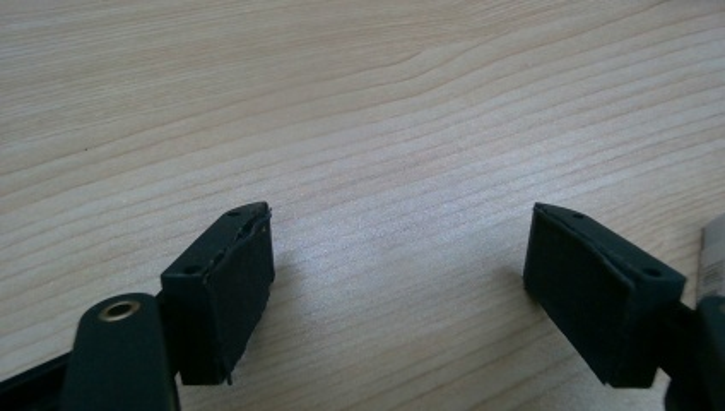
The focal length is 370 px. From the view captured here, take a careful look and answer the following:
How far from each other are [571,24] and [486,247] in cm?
11.7

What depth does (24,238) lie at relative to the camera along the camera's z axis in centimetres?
11.1

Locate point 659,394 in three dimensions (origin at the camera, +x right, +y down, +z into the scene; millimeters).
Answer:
(63, 40, 79)

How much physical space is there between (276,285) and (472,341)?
5.5cm

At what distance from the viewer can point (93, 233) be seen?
112 millimetres

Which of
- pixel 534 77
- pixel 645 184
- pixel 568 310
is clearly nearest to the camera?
pixel 568 310

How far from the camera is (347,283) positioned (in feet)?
0.341

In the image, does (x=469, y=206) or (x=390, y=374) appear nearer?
(x=390, y=374)

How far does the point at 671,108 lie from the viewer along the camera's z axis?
13.5 cm

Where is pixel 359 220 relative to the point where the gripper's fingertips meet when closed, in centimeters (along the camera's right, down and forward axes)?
(-1.0, -0.3, 0.0)

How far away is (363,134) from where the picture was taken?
130 mm

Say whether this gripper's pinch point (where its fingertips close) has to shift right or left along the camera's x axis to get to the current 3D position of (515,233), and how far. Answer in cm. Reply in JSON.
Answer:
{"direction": "right", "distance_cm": 3.6}

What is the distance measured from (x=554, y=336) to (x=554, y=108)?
83 mm

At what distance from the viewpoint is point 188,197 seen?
0.118 meters

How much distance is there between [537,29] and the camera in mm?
158

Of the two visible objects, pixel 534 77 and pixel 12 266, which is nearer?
pixel 12 266

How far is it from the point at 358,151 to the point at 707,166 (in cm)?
11.6

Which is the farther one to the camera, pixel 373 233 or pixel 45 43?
pixel 45 43

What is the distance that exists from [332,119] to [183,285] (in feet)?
0.282

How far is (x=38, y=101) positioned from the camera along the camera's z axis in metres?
0.139

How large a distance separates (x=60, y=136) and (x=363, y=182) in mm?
109

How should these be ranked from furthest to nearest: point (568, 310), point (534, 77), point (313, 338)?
point (534, 77), point (313, 338), point (568, 310)

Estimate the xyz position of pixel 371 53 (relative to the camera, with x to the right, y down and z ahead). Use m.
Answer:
(0.004, -0.062, 0.150)

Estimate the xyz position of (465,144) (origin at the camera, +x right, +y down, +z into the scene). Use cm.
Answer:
(3.5, -2.1, 12.8)

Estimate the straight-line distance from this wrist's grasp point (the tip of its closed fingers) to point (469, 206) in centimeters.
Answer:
2.5

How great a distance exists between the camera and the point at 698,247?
0.108 meters

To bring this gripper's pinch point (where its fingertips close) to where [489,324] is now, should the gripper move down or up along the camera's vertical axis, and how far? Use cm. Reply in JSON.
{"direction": "down", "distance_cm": 2.4}
